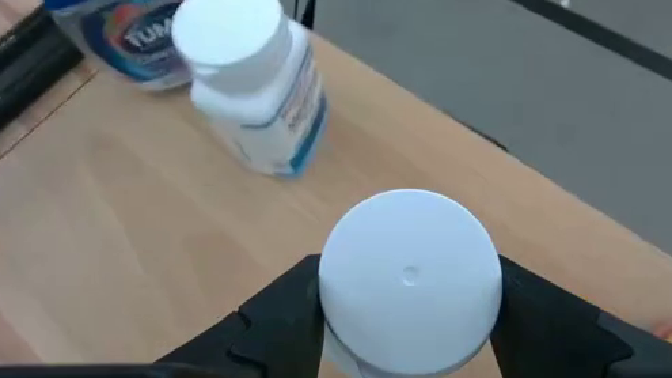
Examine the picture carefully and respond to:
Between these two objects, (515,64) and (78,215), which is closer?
(78,215)

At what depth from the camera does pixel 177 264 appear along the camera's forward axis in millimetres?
219

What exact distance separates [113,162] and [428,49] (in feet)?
4.18

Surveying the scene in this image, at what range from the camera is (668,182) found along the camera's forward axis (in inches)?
43.50

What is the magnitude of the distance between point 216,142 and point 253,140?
60mm

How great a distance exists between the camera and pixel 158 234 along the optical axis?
22.7 centimetres

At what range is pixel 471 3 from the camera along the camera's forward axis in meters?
1.42

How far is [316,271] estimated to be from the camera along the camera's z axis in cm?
9.5

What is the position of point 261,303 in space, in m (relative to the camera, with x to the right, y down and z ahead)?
(-0.013, 0.020, 0.078)

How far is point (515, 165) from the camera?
21.1cm

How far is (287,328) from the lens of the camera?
2.73 inches

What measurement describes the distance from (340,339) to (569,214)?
0.501 feet

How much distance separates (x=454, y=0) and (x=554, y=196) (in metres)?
1.41

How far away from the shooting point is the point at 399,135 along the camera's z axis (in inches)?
8.94

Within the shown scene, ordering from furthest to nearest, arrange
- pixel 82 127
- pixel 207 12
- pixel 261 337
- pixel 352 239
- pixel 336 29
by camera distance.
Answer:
1. pixel 336 29
2. pixel 82 127
3. pixel 207 12
4. pixel 352 239
5. pixel 261 337

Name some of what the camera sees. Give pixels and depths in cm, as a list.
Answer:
- white-capped bottle (409, 275): 9.2 cm

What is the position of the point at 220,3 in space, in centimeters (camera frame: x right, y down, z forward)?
(-4.2, -6.7, 16.4)

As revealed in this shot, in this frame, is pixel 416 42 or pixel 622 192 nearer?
pixel 622 192
